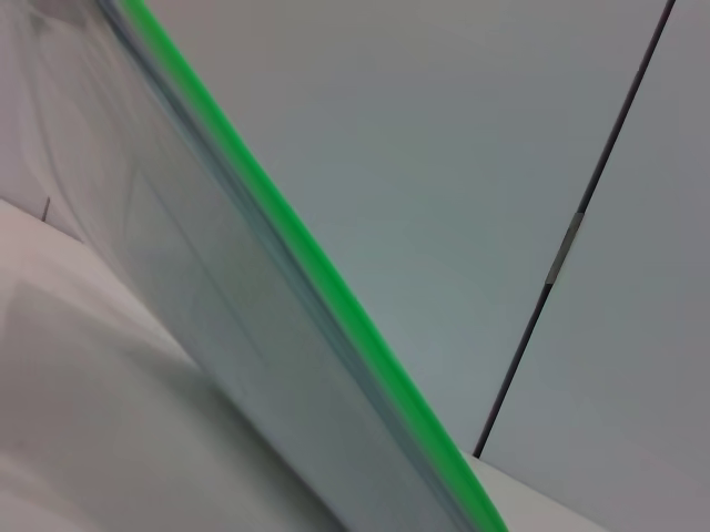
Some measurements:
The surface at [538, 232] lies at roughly 40 centimeters from the camera.
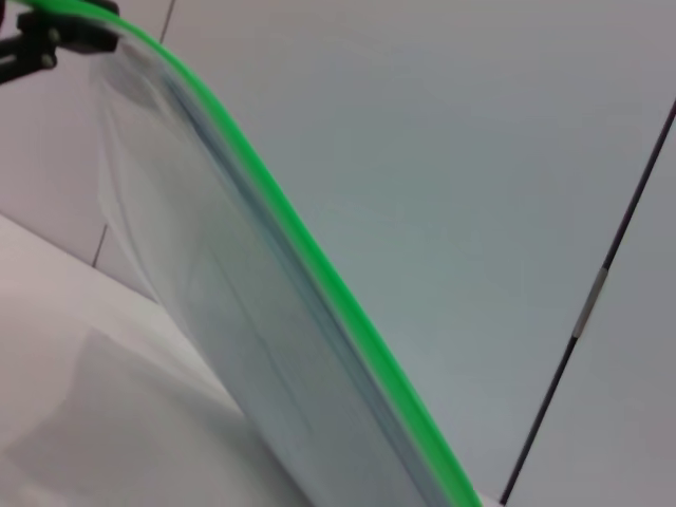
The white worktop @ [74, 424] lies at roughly 36 centimeters from the camera.
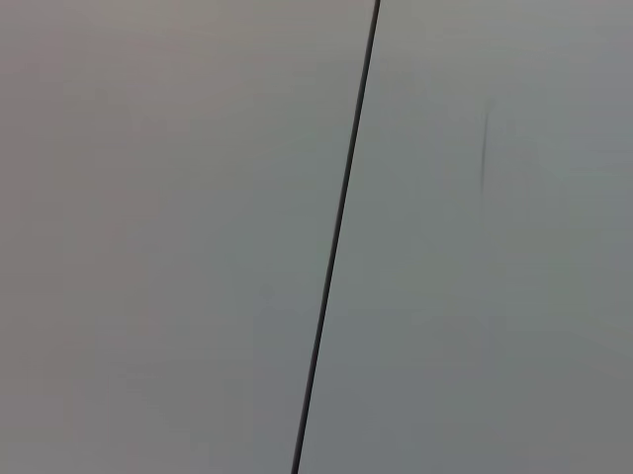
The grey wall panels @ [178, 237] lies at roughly 43 centimeters from the camera.
